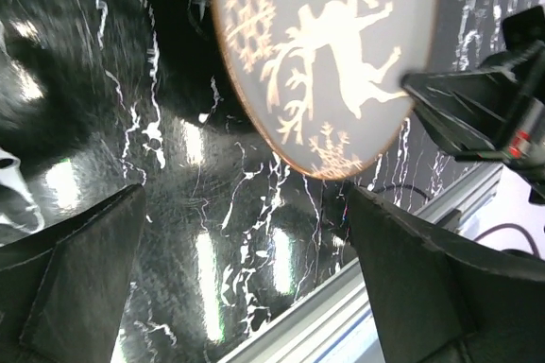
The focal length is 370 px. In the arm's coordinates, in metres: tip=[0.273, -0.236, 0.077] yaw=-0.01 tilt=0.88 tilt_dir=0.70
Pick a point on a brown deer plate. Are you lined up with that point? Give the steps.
Brown deer plate: pixel (324, 1)
Where the gripper would land if lowered straight down: (163, 150)
Offset right in the image ≈ 0.088 m
Offset up in the image ≈ 0.076 m
Image right, in the arm's axes = (cos(yaw), sin(yaw)) = (cos(-0.01), sin(-0.01)) = (1.000, -0.010)
Image up, in the arm's axes = (-sin(yaw), cos(yaw)) = (0.010, 1.000)
Move = offset right × image right + offset up × image up = 0.088 × (1.000, -0.010) + 0.076 × (0.010, 1.000) = (0.089, 0.075) m
New position = tip + move = (0.273, -0.236) + (0.089, 0.075) = (0.362, -0.161) m
Distance to move = √(0.089² + 0.075²) = 0.116 m
Lined up (within 0.02 m)? 0.116 ≥ 0.02, so no
